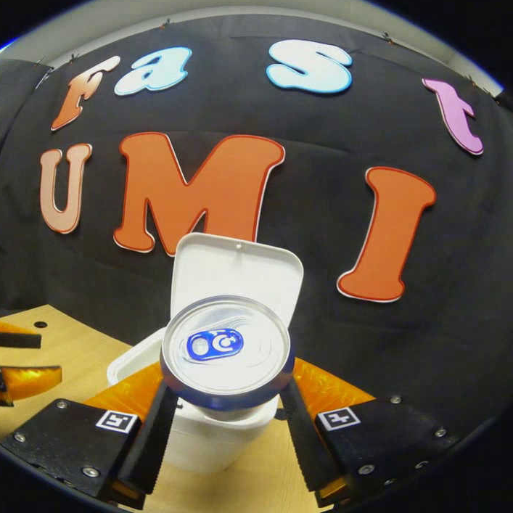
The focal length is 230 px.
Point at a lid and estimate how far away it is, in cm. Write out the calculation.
Location: (224, 265)
Edges: (173, 274), (300, 284)
Apparent span = √((300 − 173)² + (284 − 274)²) = 127 px
Physical span ≈ 18.9 cm
Distance = focal length × physical span ÷ apparent span = 230 × 18.9 ÷ 127 = 34.2 cm
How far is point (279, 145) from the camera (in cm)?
36.0
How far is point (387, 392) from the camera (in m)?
0.448
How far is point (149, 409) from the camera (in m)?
0.079
